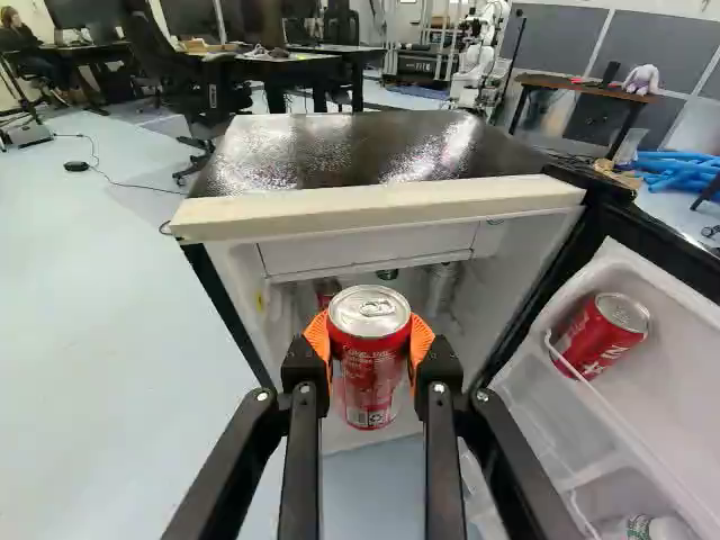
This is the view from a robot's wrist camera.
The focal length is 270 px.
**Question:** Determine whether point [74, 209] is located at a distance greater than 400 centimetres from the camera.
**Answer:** no

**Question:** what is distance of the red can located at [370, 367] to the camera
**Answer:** Maybe 16.7 centimetres.

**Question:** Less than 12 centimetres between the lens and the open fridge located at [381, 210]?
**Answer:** no

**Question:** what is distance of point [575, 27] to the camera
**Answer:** Close to 227.0 centimetres.

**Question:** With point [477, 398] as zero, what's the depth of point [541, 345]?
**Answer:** Approximately 22.2 centimetres.

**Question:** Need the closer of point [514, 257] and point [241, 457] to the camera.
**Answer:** Point [241, 457].

